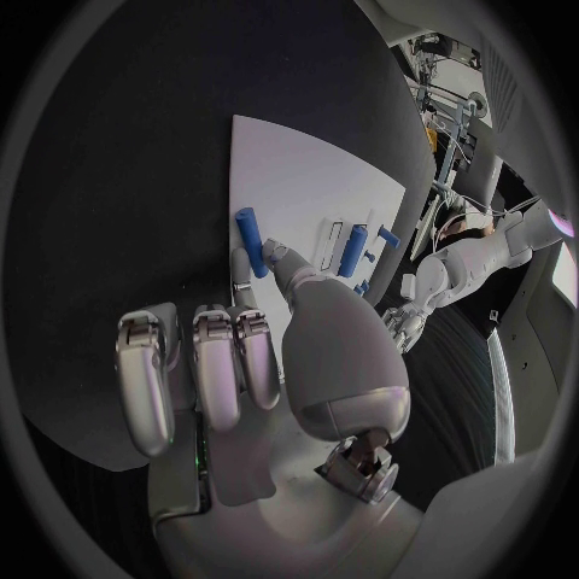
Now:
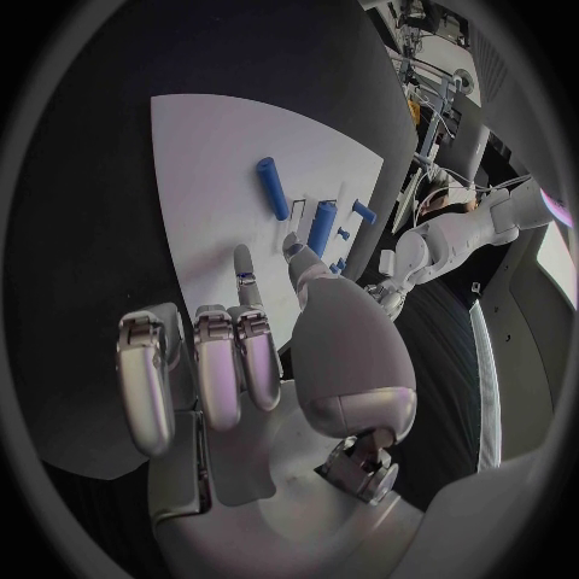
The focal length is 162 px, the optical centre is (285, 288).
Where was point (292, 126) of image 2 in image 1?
[335, 157]
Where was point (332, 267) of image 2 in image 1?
[356, 288]
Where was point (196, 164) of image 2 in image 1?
[262, 180]
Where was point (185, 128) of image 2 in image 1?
[257, 147]
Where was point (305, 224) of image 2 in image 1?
[340, 244]
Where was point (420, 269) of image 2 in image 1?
[440, 293]
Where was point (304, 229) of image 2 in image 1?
[339, 249]
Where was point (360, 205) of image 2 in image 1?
[384, 230]
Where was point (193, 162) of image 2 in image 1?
[260, 177]
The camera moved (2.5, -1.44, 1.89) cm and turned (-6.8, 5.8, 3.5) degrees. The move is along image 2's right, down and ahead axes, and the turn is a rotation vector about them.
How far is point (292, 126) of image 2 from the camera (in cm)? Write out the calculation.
In image 1: (335, 157)
Lens distortion: too large to triangulate
Depth ≈ 11.5 cm
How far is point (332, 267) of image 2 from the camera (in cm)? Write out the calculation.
In image 1: (356, 288)
Lens distortion: small
Without the rotation = (356, 288) rotated by (6.8, -5.8, -3.5) degrees = (337, 265)
Shift in x = 337 − 332 = 5 px, too small to triangulate
Depth ≈ 33.0 cm
